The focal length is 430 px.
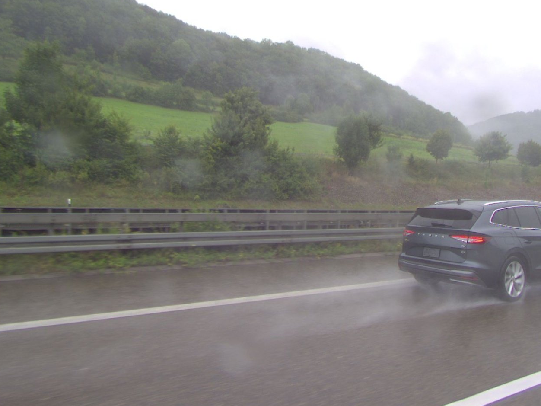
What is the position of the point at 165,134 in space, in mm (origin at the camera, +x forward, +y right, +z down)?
(35068, -8596, -5409)

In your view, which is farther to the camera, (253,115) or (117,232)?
(253,115)

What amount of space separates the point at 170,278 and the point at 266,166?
2882 centimetres

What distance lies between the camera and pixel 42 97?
30.6m

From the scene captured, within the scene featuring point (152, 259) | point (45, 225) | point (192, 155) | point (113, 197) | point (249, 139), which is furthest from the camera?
point (249, 139)

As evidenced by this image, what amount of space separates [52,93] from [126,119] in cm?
526

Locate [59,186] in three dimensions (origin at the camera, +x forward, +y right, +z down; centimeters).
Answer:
(2971, -1454, -109)

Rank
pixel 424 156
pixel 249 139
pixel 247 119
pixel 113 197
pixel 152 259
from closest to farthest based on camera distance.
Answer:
pixel 152 259 < pixel 113 197 < pixel 249 139 < pixel 247 119 < pixel 424 156

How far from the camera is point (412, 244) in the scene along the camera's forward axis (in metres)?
5.57

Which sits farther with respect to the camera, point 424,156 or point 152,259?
point 424,156

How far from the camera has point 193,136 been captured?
36.5 metres

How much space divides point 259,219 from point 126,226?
4290mm

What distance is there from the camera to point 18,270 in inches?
322

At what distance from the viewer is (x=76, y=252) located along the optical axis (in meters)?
8.82

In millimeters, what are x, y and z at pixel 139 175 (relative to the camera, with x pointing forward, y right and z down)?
(32578, -9902, -2002)

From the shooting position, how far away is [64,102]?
106 feet

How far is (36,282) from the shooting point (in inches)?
325

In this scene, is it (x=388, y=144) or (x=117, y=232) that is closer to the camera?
(x=117, y=232)

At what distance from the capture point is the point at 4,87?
1265 inches

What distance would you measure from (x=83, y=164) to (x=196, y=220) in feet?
78.6

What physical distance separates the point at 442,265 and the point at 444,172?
57947 millimetres

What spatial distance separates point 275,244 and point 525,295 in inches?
228

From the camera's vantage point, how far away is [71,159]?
31.0m
